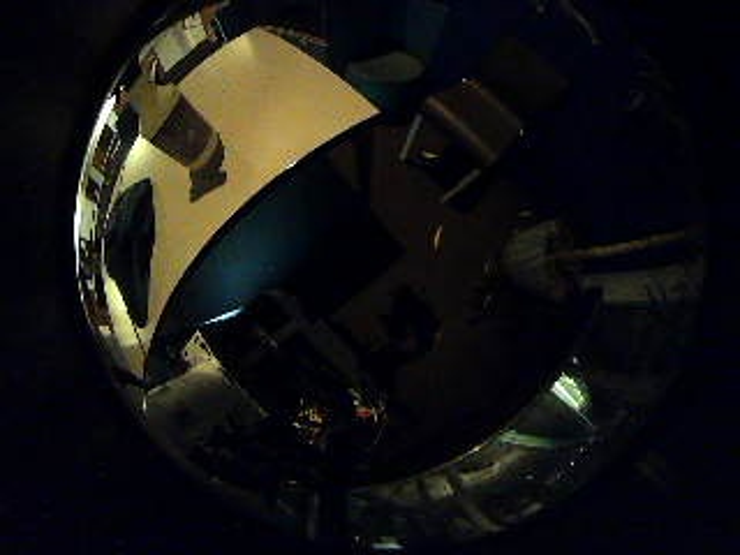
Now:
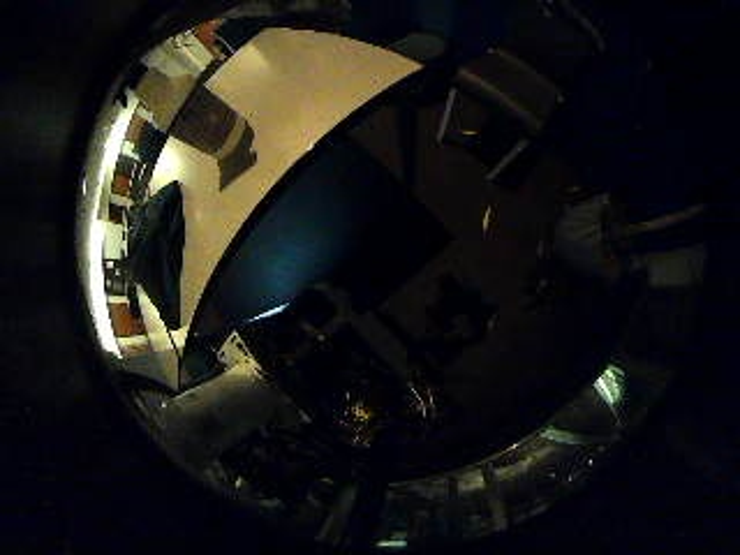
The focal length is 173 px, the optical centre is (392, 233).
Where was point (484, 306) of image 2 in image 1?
[431, 317]
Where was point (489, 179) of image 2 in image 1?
[442, 201]
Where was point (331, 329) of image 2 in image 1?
[283, 335]
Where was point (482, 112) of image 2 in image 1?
[446, 137]
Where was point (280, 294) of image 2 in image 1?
[238, 299]
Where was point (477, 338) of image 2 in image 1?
[425, 348]
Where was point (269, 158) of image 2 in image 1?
[237, 180]
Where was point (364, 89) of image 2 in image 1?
[326, 128]
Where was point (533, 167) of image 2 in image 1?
[486, 193]
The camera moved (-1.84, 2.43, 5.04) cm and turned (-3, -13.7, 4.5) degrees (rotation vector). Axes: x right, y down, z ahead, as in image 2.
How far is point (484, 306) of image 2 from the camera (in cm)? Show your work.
Match in image 1: (431, 317)
Lens distortion: too large to triangulate
Depth ≈ 91.5 cm
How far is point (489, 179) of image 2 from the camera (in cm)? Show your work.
Match in image 1: (442, 201)
Lens distortion: too large to triangulate
Depth ≈ 95.8 cm
